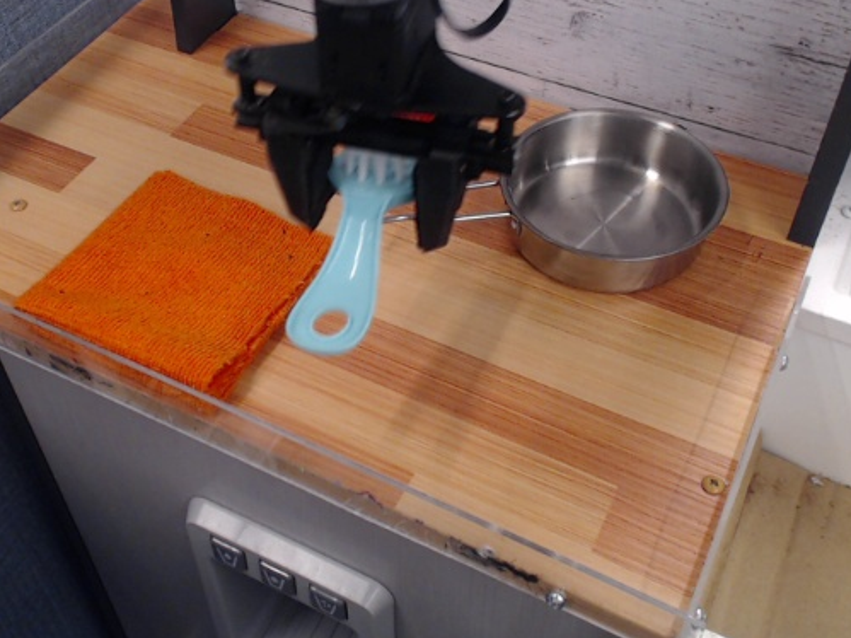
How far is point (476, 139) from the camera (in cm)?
34.8
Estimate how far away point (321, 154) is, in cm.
38.0
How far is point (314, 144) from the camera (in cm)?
37.0
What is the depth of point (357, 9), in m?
0.30
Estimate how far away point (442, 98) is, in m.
0.34
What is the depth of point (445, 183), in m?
0.35
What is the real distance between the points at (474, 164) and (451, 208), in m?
0.02
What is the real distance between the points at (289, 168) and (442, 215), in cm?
5.7
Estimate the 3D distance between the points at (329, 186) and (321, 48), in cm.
8.3
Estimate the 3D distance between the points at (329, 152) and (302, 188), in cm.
2.4
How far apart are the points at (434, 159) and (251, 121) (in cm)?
7.1
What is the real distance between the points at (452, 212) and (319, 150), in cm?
5.5
